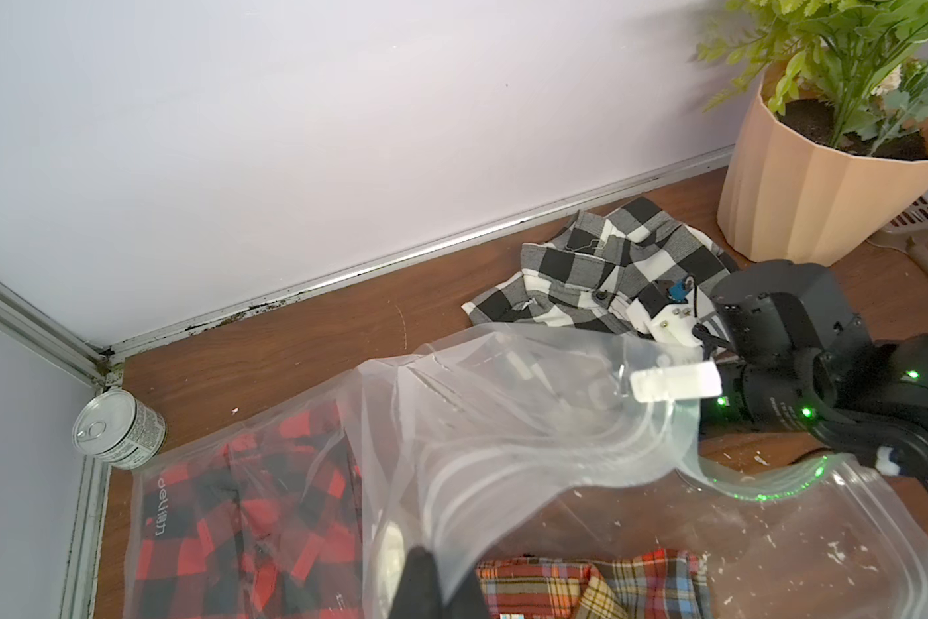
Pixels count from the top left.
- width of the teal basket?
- I don't see a teal basket.
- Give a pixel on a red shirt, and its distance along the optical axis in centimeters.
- (x=237, y=532), 48.2 centimetres
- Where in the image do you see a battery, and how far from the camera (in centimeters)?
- I can't see the battery here.
